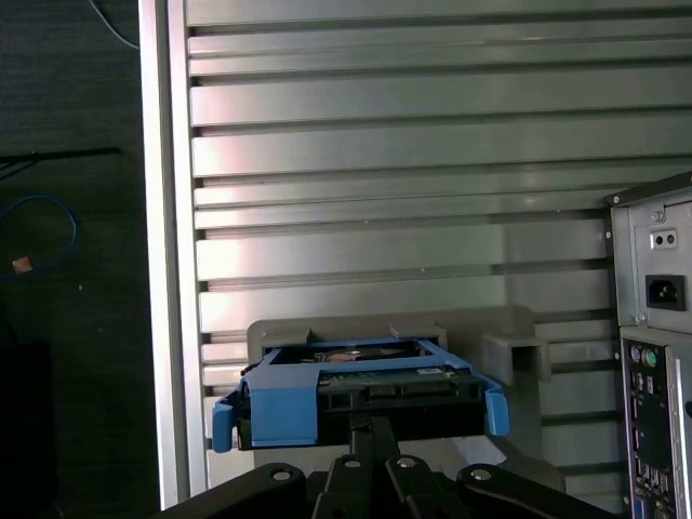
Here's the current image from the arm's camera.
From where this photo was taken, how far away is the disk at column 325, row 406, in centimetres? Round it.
around 17 centimetres

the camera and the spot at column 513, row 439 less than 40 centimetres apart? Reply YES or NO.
YES

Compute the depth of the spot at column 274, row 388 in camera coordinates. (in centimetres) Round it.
around 17 centimetres

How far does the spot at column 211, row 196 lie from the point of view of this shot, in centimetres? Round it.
around 33 centimetres

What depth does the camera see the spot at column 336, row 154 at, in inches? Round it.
around 13 inches

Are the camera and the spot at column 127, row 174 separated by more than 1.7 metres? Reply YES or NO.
NO

